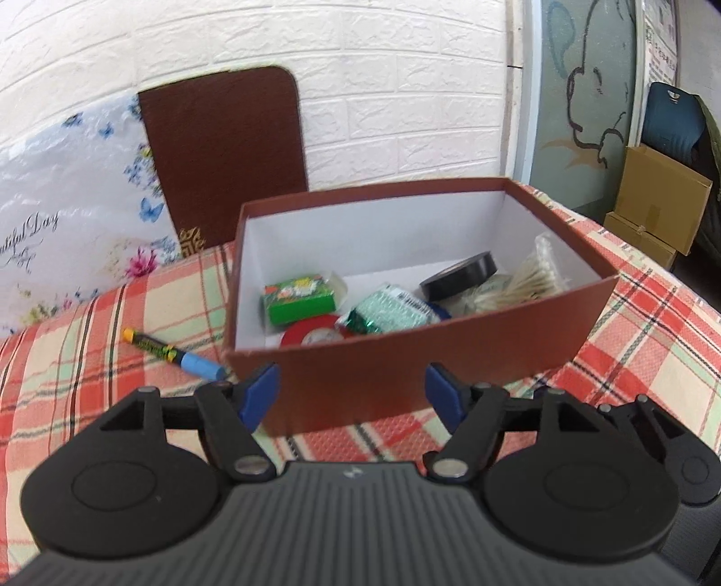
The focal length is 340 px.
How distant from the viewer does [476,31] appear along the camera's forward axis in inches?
17.66

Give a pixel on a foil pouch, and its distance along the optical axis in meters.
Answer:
[388,311], 0.253 meters

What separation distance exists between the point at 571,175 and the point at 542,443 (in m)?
1.030

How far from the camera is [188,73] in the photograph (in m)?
0.317

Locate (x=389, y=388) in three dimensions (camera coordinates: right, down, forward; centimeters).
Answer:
(2.4, 5.8, 19.8)

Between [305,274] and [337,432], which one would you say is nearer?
[337,432]

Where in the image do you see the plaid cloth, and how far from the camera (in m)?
[90,352], 0.276 m

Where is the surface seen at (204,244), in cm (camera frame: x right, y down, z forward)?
(-19.6, -6.4, 42.5)

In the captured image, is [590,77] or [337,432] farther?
[590,77]

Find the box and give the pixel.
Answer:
(419, 361)

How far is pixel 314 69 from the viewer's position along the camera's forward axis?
0.390 meters

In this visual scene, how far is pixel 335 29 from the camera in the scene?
0.367 metres

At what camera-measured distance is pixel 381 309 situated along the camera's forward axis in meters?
0.255

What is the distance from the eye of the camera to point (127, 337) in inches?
11.12

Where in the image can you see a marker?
[173,353]

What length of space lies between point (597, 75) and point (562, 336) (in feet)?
3.192

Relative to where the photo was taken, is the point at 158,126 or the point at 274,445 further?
the point at 158,126

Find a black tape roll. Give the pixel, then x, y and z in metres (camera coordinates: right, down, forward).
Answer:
(460,272), at (0.094, -0.017, 0.275)

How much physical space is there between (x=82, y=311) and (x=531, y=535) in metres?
0.470

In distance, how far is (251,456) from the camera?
0.064 m

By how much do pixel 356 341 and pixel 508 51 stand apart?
0.684 meters

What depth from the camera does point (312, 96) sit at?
0.412 metres

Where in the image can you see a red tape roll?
(316,335)
